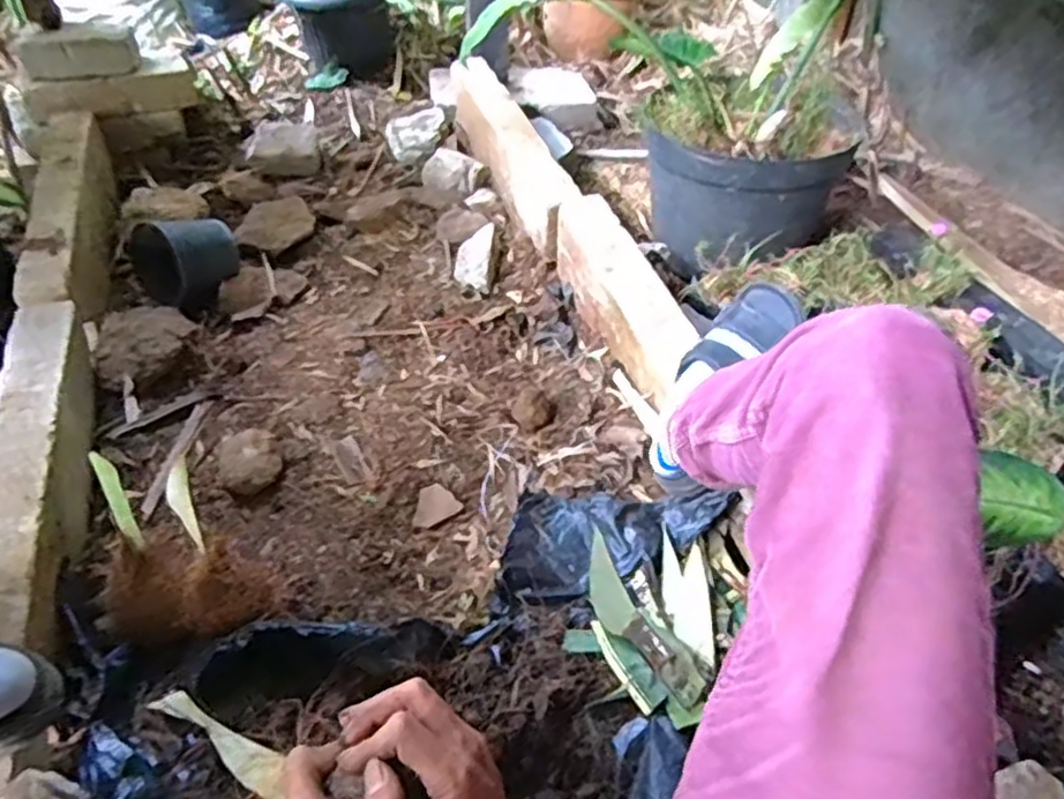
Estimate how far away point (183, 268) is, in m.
1.22
